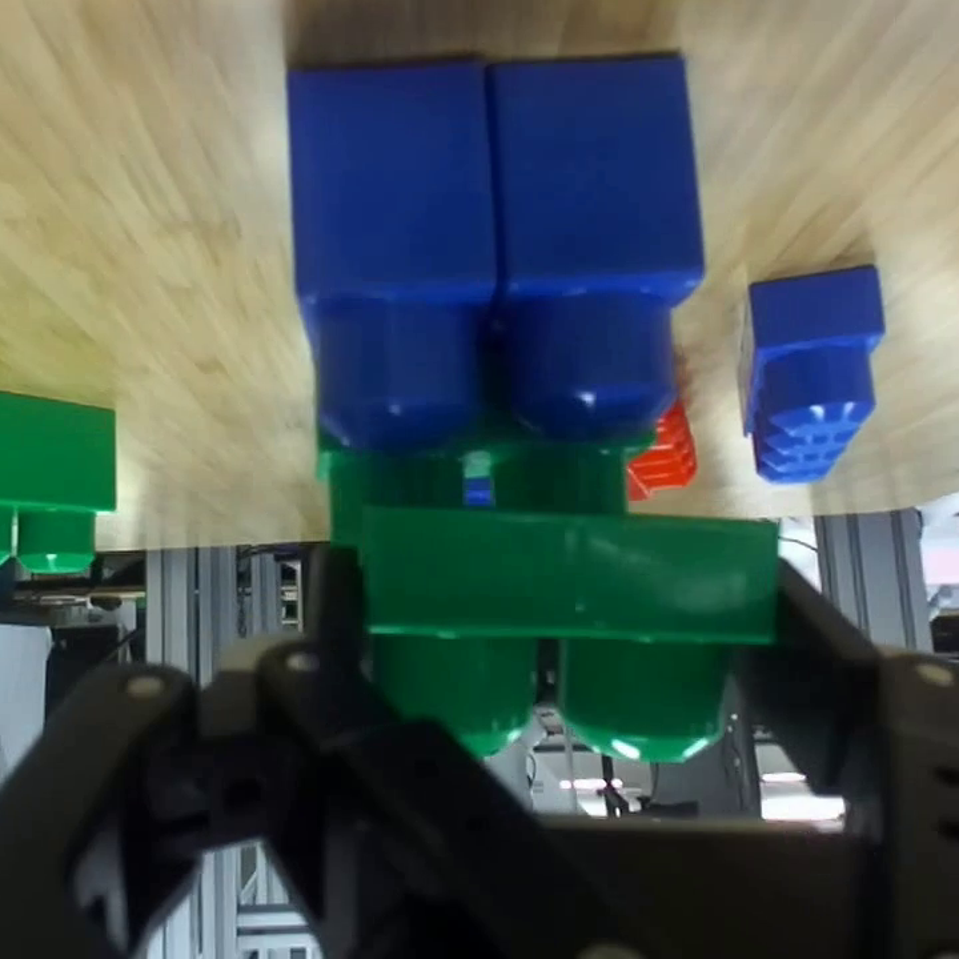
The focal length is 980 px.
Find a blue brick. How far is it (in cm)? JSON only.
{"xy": [386, 121], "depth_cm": 14.8}
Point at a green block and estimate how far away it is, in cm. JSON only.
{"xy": [13, 454], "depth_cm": 32.1}
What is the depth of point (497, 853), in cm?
8.2
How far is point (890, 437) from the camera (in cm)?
46.9
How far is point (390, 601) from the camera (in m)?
0.14
